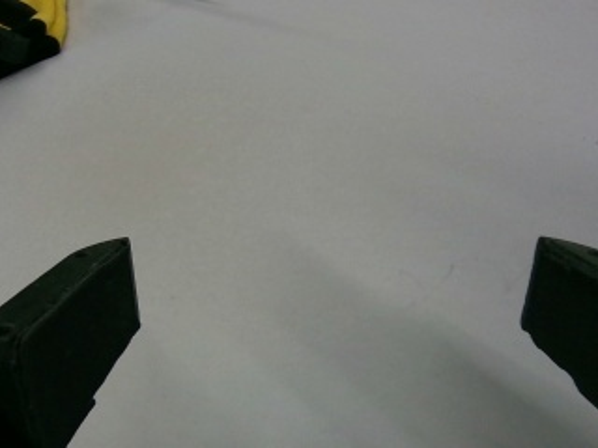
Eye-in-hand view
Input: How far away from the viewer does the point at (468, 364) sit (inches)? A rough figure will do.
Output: 5 in, roughly.
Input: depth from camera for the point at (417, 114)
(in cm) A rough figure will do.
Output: 19 cm or so.
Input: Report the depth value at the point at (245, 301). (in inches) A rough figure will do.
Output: Depth: 6 in.
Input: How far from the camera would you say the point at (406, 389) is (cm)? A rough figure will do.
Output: About 12 cm.
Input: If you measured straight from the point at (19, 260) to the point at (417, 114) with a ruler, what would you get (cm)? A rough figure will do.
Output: ~21 cm
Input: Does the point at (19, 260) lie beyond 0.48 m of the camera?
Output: no
